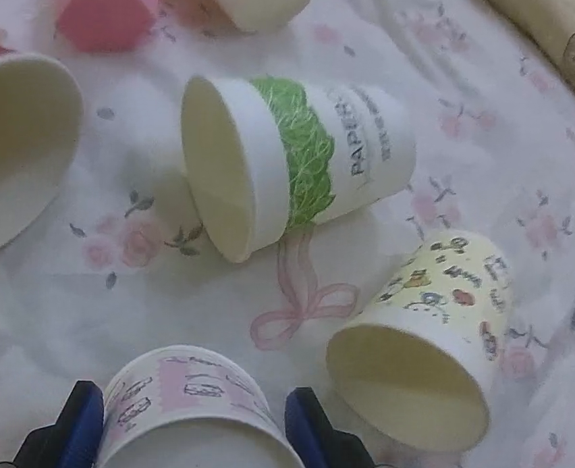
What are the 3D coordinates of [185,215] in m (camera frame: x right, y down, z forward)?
(-0.044, -0.008, 0.180)

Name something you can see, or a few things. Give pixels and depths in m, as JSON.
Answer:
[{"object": "pink-print cup", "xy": [198, 464], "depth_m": 0.080}]

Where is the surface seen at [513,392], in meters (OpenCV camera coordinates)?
(0.129, 0.079, 0.193)

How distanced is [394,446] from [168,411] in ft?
0.408

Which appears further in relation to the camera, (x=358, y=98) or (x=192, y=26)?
(x=192, y=26)

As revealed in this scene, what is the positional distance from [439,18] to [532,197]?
14.7 cm

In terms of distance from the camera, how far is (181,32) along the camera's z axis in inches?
8.66

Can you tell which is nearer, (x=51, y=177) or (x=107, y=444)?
(x=107, y=444)

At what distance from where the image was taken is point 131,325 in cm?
15.7

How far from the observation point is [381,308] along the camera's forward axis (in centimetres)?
13.7

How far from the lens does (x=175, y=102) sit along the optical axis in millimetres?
199

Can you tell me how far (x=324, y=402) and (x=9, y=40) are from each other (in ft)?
0.842

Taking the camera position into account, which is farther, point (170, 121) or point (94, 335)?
point (170, 121)

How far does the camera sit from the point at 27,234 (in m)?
0.155

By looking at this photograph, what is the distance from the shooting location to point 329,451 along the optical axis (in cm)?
8.5

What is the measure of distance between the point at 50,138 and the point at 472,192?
22.4 centimetres

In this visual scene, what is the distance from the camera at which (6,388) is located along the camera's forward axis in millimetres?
131

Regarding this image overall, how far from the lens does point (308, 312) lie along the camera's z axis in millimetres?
180
